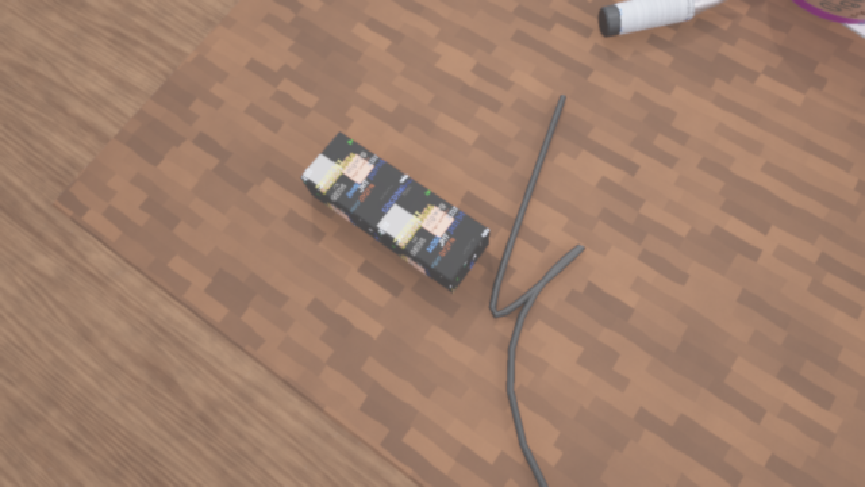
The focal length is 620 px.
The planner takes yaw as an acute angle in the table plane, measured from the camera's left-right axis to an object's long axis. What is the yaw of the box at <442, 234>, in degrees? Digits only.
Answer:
36
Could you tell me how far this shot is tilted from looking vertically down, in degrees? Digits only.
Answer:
19
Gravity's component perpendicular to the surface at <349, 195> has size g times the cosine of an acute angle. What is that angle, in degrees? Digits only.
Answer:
0
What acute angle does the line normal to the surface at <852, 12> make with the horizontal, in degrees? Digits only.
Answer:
22
